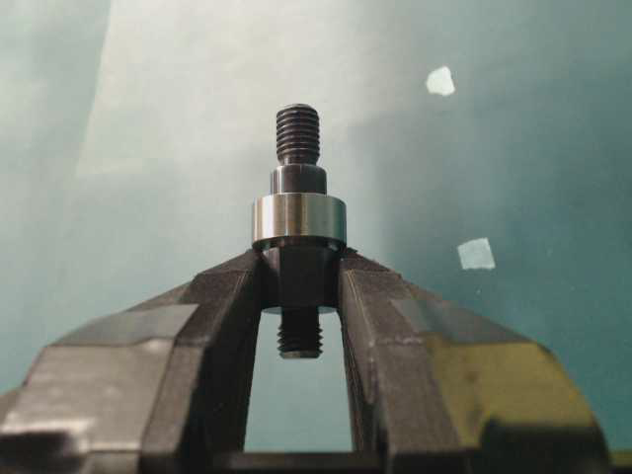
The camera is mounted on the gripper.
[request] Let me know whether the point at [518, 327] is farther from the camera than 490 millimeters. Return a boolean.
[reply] False
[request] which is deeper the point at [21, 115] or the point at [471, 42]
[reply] The point at [21, 115]
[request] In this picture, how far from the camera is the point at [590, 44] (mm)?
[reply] 274 millimeters
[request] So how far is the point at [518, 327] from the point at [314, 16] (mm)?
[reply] 198 millimeters
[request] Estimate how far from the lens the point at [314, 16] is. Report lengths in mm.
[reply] 333 millimeters
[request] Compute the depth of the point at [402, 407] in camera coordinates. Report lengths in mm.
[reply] 74 millimeters
